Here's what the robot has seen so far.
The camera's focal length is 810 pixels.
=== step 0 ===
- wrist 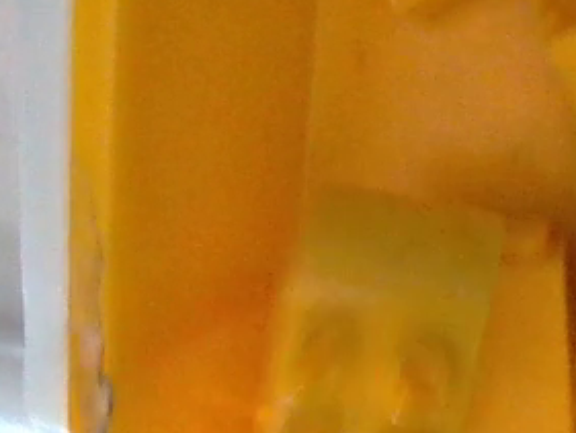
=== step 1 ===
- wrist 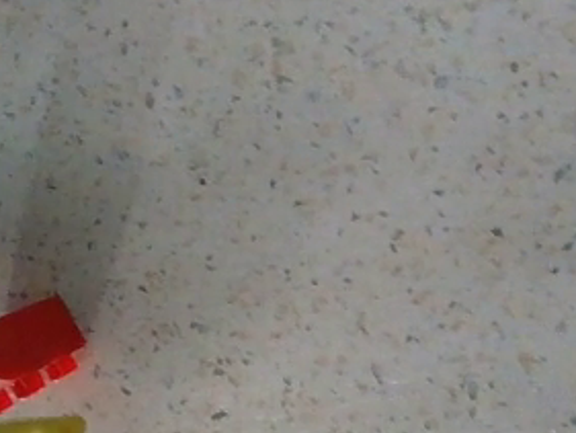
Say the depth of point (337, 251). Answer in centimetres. 22.0 centimetres.
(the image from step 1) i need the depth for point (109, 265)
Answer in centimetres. 25.2 centimetres.
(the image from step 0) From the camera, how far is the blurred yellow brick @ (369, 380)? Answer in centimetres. 13.8 centimetres.
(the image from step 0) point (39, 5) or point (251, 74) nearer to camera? Point (39, 5).
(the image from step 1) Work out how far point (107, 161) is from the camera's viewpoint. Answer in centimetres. 24.5 centimetres.
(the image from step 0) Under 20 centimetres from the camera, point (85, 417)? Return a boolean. True
